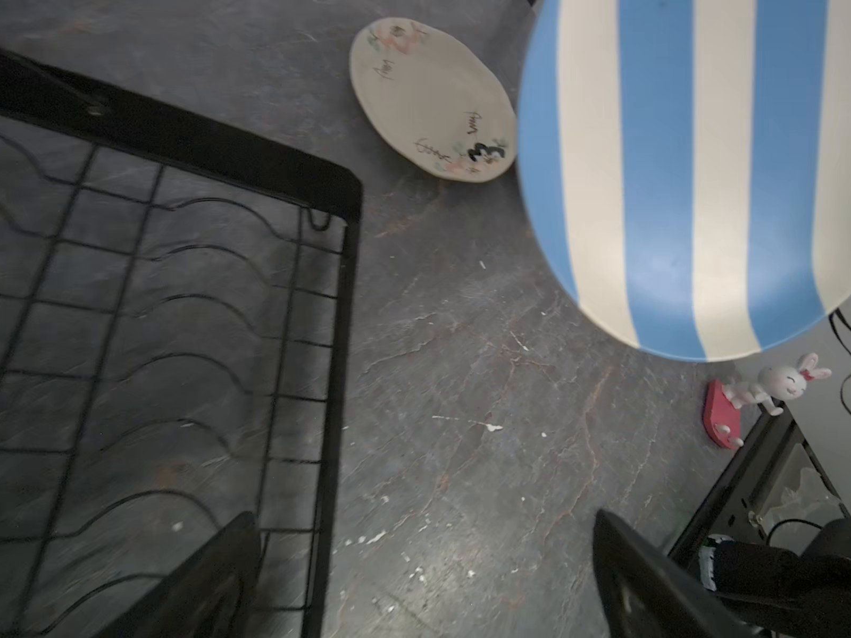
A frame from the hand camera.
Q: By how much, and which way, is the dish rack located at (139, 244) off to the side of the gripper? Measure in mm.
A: That's 187 mm left.
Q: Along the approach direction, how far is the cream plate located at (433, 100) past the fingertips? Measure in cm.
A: Something like 39.9 cm.
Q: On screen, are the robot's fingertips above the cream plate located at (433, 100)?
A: No.
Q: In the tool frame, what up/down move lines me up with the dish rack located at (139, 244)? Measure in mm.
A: Shift 26 mm up.
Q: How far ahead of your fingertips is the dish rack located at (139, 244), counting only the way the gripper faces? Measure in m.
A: 0.173 m forward.
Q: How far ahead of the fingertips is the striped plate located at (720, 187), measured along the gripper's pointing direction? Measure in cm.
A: About 12.8 cm.
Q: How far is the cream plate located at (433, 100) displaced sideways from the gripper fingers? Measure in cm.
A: Approximately 1.2 cm right.
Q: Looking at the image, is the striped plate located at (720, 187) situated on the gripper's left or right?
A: right
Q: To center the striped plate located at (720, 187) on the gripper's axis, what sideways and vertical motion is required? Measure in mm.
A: Shift 151 mm right and 65 mm up.
